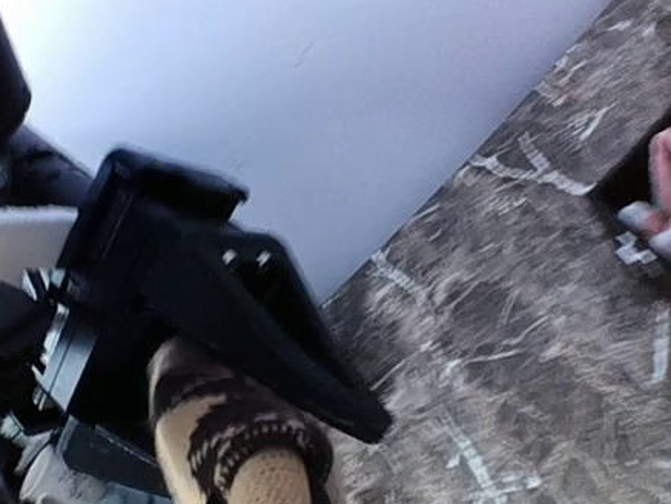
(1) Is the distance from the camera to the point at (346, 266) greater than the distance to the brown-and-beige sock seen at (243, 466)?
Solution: Yes
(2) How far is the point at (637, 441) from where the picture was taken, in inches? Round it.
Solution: 11 in, roughly.
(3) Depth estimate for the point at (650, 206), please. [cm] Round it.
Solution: About 31 cm.
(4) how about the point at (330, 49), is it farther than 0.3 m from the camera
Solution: Yes
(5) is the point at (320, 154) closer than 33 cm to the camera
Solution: No
